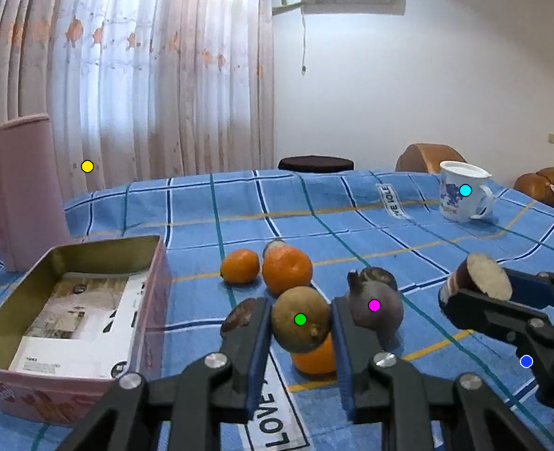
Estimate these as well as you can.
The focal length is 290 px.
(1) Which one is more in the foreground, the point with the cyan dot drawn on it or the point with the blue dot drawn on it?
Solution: the point with the blue dot drawn on it
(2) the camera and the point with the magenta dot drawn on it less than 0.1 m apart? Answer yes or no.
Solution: no
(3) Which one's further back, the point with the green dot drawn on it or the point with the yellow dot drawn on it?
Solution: the point with the yellow dot drawn on it
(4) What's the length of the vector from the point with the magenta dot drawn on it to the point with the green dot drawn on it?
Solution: 0.099 m
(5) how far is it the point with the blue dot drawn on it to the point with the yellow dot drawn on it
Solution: 1.293 m
